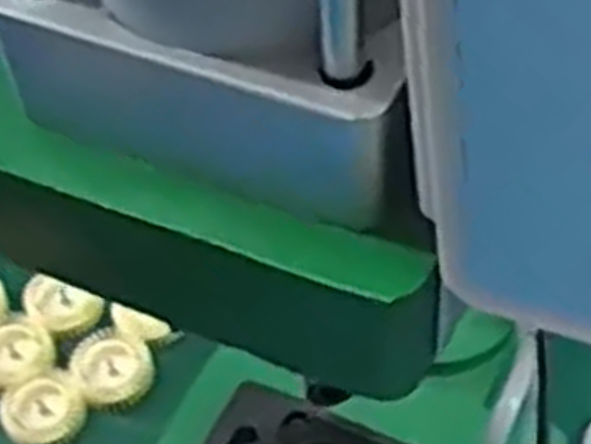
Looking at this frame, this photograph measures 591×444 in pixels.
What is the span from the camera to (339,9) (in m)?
0.18

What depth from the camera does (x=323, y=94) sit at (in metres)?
0.18

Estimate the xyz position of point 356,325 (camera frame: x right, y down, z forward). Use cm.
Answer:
(1.1, 1.8, 21.7)

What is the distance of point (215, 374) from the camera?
43.5cm

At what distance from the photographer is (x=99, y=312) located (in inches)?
19.75

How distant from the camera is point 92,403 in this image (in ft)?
1.56

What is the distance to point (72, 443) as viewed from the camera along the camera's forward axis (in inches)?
18.61

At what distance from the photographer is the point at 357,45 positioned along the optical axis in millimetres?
185

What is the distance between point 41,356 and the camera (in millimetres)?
491

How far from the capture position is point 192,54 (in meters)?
0.19
